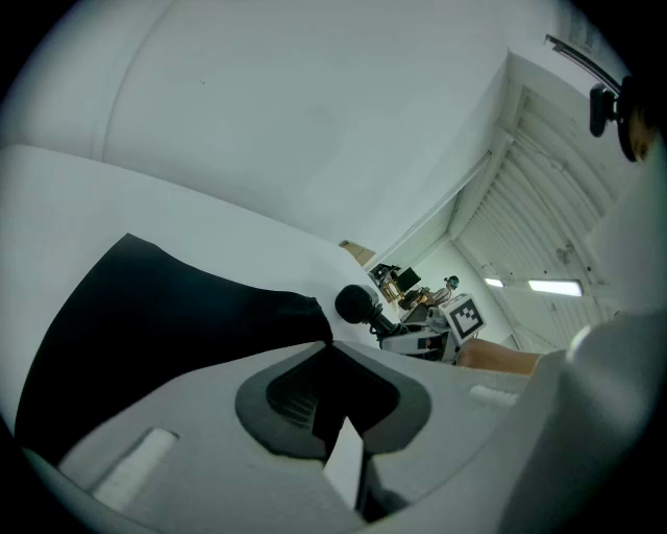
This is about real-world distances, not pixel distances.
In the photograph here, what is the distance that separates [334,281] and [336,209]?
1.336ft

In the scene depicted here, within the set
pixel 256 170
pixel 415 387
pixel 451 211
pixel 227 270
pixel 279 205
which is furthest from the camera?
pixel 451 211

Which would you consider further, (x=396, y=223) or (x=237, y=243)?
(x=396, y=223)

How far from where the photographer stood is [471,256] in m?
3.544

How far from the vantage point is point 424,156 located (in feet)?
2.318

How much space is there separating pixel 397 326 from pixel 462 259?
4.882m

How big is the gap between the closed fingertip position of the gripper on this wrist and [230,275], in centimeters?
19.8

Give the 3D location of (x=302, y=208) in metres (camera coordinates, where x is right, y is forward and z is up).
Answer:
(-0.107, 0.591, 0.218)

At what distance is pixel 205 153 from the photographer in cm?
26.8

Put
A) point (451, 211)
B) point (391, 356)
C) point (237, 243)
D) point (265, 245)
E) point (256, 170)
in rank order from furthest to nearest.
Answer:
1. point (451, 211)
2. point (256, 170)
3. point (265, 245)
4. point (237, 243)
5. point (391, 356)

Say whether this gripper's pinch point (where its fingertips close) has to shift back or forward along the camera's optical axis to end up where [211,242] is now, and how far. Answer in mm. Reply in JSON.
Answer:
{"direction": "forward", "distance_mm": 120}

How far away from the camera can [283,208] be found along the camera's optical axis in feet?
1.775

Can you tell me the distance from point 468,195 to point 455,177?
155.3 centimetres

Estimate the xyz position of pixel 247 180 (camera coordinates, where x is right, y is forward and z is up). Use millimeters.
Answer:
(-233, 386, 234)

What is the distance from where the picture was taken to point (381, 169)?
2.097 ft

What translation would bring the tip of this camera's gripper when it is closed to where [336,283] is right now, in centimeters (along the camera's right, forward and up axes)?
(0.8, 31.9, 0.0)

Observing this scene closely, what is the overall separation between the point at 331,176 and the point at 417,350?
58.2cm

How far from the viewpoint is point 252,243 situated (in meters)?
0.307

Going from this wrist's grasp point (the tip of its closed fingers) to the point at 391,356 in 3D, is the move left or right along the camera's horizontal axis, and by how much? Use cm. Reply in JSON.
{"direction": "right", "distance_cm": 2.9}

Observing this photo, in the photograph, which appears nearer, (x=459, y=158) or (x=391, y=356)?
(x=391, y=356)

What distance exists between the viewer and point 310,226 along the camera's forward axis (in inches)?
27.84

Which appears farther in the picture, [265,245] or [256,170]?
[256,170]

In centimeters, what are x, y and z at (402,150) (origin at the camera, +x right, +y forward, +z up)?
(33.4, 59.6, 52.1)

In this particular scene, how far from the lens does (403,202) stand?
3.348ft

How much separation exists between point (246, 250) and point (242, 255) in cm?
1.7

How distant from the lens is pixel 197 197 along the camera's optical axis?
10.54 inches

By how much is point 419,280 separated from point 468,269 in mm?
1913
